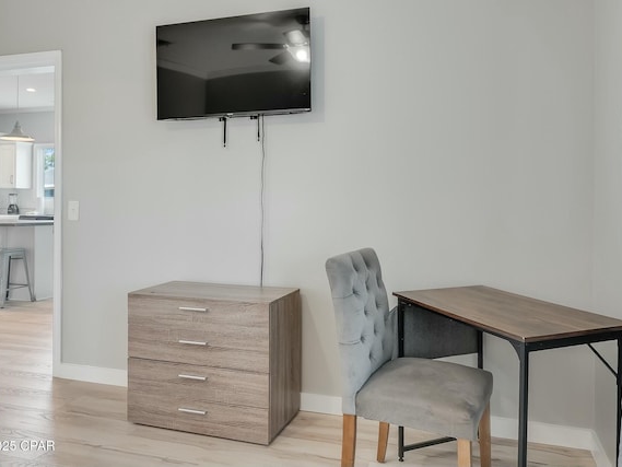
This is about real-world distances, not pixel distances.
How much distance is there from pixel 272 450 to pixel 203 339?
24.2 inches

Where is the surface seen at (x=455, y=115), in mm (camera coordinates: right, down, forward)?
(733, -600, 2514)

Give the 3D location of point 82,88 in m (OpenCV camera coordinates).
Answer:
(-1.45, -0.92, 3.22)

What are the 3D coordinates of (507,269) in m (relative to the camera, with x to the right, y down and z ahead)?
(0.98, 0.18, 2.45)

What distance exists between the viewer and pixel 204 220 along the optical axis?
2.97 metres

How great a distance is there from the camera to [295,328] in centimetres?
271

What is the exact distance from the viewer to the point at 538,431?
2.40 metres

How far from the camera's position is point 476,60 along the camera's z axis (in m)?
2.47

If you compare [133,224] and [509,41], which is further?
[133,224]

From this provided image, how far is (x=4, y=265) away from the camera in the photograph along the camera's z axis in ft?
18.6

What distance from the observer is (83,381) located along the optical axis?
323cm

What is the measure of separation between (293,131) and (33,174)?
24.9 feet

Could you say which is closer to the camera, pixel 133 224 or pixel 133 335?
pixel 133 335

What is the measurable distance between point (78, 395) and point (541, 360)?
8.49ft

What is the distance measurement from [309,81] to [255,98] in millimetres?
322

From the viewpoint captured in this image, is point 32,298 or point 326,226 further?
point 32,298

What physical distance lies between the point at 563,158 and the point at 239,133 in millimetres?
1716

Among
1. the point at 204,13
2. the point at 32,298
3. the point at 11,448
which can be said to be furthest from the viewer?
the point at 32,298

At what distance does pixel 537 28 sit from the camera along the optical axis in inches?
93.3

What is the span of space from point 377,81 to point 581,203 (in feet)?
3.87

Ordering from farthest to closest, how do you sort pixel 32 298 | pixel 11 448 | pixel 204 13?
pixel 32 298, pixel 204 13, pixel 11 448

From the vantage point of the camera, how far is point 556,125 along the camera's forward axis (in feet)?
7.72

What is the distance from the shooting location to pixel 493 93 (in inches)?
96.3
